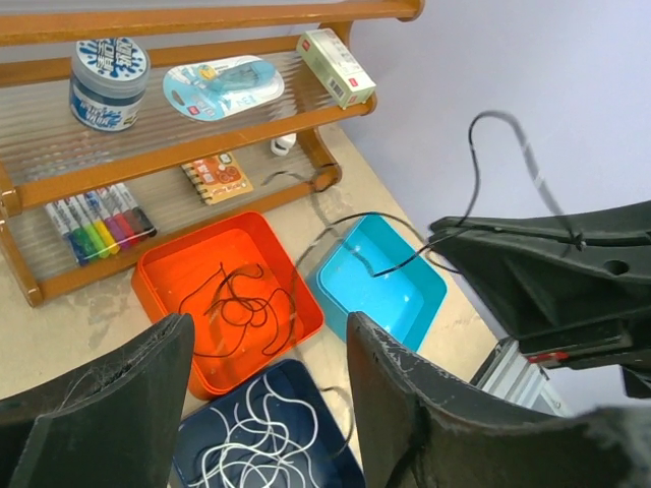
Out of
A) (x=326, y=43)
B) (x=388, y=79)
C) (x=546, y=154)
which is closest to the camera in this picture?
(x=326, y=43)

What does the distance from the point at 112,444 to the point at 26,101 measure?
42.6 centimetres

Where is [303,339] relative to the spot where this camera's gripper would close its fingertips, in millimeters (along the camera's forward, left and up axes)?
(411, 9, -95)

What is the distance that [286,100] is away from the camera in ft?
1.86

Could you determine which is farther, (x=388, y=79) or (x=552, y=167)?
(x=388, y=79)

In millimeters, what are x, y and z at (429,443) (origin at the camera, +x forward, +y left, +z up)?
(64, -15, -29)

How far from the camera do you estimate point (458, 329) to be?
786mm

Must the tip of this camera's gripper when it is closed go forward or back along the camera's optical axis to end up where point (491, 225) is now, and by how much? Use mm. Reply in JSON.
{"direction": "forward", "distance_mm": 76}

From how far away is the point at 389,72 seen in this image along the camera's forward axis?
788 mm

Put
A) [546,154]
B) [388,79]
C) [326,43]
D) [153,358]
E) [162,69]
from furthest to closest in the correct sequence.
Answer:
[388,79]
[546,154]
[326,43]
[162,69]
[153,358]

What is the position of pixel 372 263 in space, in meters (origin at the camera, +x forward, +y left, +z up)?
(0.738, -0.077, -0.033)

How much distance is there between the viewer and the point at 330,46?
0.61 meters

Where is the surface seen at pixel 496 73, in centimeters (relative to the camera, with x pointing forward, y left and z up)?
(68.1, -25.8, 25.7)

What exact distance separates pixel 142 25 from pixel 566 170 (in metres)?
0.61

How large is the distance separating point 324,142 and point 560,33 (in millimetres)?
386

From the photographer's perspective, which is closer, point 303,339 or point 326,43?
point 303,339

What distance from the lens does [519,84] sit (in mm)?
669

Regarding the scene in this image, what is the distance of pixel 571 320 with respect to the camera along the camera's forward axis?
22.8cm

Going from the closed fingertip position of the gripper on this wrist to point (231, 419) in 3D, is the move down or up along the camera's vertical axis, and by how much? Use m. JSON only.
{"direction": "down", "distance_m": 0.182}

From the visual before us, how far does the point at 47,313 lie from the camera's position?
0.46m

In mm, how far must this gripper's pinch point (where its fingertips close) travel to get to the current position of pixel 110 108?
330

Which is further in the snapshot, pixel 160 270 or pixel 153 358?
pixel 160 270

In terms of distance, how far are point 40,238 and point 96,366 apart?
479 mm

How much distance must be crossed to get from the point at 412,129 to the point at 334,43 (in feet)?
0.82

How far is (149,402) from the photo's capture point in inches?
3.79

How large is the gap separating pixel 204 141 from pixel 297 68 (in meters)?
0.22

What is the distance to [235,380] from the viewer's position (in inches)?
20.95
